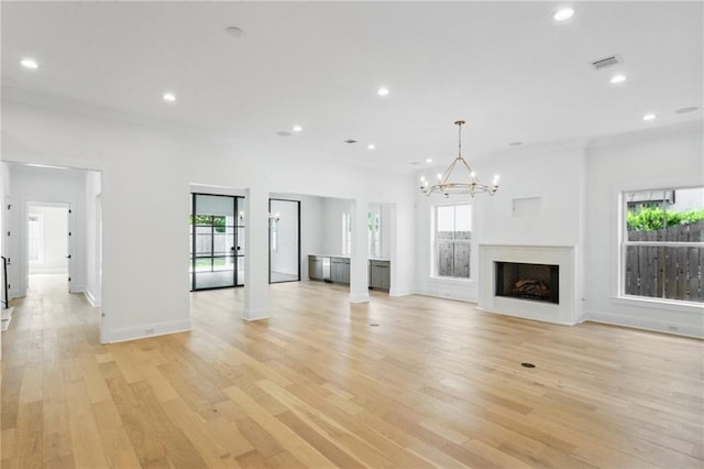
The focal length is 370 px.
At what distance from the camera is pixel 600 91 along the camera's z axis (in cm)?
415

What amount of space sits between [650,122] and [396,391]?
17.2 ft

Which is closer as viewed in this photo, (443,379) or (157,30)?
(157,30)

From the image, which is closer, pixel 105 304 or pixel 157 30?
pixel 157 30

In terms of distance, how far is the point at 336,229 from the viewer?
12148mm

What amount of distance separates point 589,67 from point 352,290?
582cm

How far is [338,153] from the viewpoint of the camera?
710 cm

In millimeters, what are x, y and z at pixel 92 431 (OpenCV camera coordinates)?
(-1891, 1433, 2699)

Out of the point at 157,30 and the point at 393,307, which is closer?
the point at 157,30

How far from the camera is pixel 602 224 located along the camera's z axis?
623 cm

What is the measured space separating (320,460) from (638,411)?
2.66m

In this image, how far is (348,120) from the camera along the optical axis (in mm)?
5156

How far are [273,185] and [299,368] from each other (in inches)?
140

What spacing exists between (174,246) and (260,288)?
160cm

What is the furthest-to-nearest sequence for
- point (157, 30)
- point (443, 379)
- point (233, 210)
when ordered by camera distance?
point (233, 210) → point (443, 379) → point (157, 30)

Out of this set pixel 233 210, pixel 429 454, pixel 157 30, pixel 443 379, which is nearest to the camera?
pixel 429 454

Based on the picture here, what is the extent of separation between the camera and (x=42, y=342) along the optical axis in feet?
15.8

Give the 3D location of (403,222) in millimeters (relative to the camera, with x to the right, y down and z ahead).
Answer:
(1234, -279, 8922)

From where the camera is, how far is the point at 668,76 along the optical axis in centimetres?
377

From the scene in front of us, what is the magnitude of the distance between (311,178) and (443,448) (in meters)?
5.42

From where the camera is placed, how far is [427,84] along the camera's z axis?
154 inches

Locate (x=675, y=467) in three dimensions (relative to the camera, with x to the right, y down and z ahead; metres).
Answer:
(2.05, 1.47, 2.34)

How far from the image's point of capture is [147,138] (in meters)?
5.17
